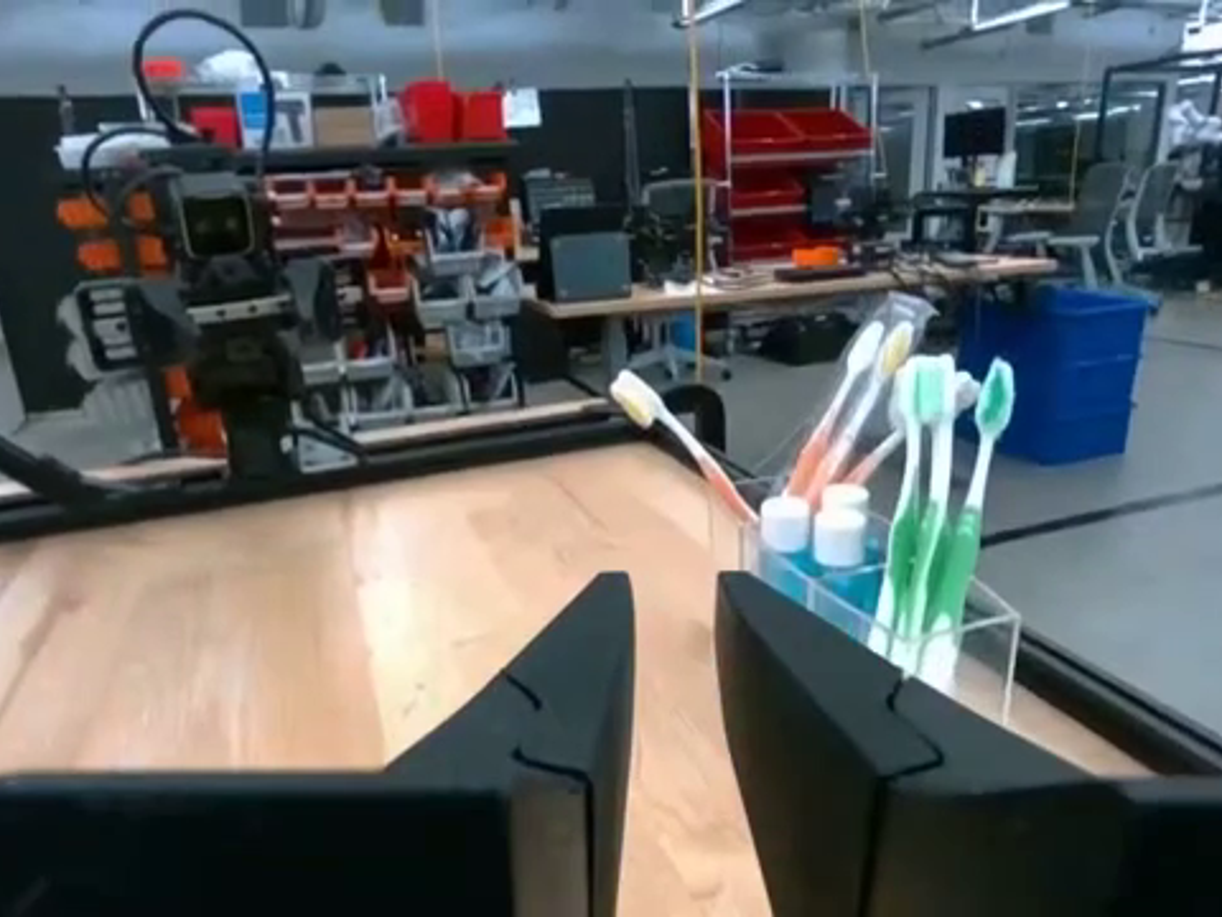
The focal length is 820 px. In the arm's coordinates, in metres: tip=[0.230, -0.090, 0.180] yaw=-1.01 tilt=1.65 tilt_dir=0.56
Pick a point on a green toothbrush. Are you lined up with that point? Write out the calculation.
Green toothbrush: at (999, 396)
Spot straight below the gripper: below the picture
Gap right in the picture ≈ 0.171 m
Gap up in the picture ≈ 0.262 m
Picture right, in the arm's axes = (cos(yaw), sin(yaw)) = (cos(-1.01), sin(-1.01)) = (0.532, -0.847)
Picture up, in the arm's axes = (-sin(yaw), cos(yaw)) = (0.847, 0.532)
Move = gap right × picture right + gap up × picture up = 0.171 × (0.532, -0.847) + 0.262 × (0.847, 0.532) = (0.313, -0.005) m
Target = tip + move = (0.230, -0.090) + (0.313, -0.005) = (0.543, -0.095) m
Distance to move = √(0.313² + (-0.005)²) = 0.313 m
Lined up (within 0.02 m)? 0.313 ≥ 0.02, so no
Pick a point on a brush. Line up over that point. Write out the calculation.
Brush: at (635, 396)
Spot straight below the gripper: below the picture
Gap right in the picture ≈ 0.010 m
Gap up in the picture ≈ 0.352 m
Picture right, in the arm's axes = (cos(yaw), sin(yaw)) = (cos(-1.01), sin(-1.01)) = (0.532, -0.847)
Picture up, in the arm's axes = (-sin(yaw), cos(yaw)) = (0.847, 0.532)
Move = gap right × picture right + gap up × picture up = 0.010 × (0.532, -0.847) + 0.352 × (0.847, 0.532) = (0.303, 0.179) m
Target = tip + move = (0.230, -0.090) + (0.303, 0.179) = (0.533, 0.089) m
Distance to move = √(0.303² + 0.179²) = 0.352 m
Lined up to begin with (within 0.02 m)? 0.352 ≥ 0.02, so no
